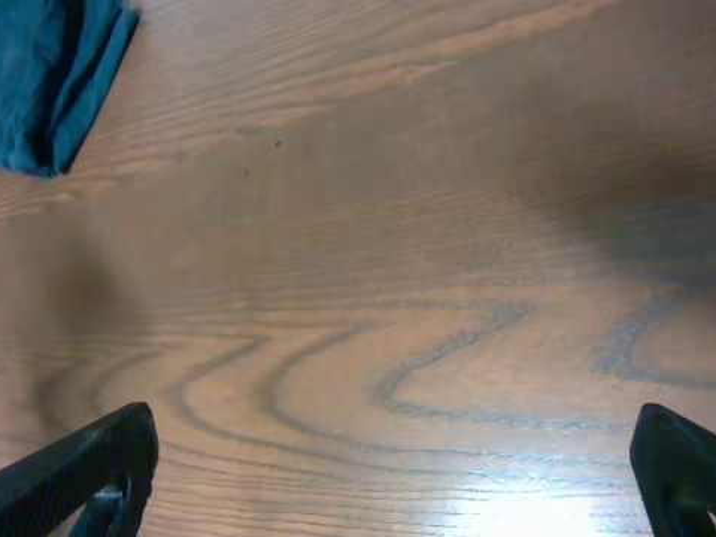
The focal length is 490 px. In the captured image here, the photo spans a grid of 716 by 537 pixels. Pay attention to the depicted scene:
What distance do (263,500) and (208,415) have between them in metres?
0.081

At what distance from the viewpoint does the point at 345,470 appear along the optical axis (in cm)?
31.2

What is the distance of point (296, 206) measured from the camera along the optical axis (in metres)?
0.383

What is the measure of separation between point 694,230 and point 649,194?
0.097ft

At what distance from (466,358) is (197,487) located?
23.3 centimetres

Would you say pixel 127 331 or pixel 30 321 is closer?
pixel 127 331

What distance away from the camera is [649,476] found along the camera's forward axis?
87 millimetres

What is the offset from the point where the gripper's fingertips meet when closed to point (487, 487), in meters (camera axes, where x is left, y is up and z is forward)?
(-0.066, -0.087, 0.170)

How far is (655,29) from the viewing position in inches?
10.54

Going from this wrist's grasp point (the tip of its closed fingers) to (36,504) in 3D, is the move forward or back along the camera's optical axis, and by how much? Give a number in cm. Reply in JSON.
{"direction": "back", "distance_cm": 2.6}

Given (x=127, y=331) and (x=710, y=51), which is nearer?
(x=710, y=51)

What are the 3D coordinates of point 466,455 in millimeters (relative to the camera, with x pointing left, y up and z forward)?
(-63, -108, 274)

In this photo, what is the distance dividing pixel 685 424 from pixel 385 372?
24.0cm

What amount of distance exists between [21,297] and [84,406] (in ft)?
0.605

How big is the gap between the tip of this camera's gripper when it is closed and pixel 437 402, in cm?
20.5

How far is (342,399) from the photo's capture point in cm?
32.5

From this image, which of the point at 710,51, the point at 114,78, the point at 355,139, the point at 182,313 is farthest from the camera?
the point at 114,78

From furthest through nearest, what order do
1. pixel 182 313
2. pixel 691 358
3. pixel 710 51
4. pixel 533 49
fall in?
pixel 182 313, pixel 533 49, pixel 710 51, pixel 691 358

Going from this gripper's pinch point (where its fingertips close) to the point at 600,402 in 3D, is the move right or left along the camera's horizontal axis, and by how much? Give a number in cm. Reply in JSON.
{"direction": "right", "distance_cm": 12.0}

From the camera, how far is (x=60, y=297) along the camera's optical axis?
0.526 meters

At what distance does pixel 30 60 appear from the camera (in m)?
0.564

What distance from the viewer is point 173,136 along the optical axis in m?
0.484

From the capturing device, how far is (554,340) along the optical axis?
0.861 feet

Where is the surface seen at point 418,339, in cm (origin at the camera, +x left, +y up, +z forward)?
(-3.9, -4.5, 30.6)

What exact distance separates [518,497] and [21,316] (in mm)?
551

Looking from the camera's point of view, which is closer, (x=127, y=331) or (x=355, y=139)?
(x=355, y=139)

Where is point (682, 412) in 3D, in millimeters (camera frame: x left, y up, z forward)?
(-159, -71, 224)
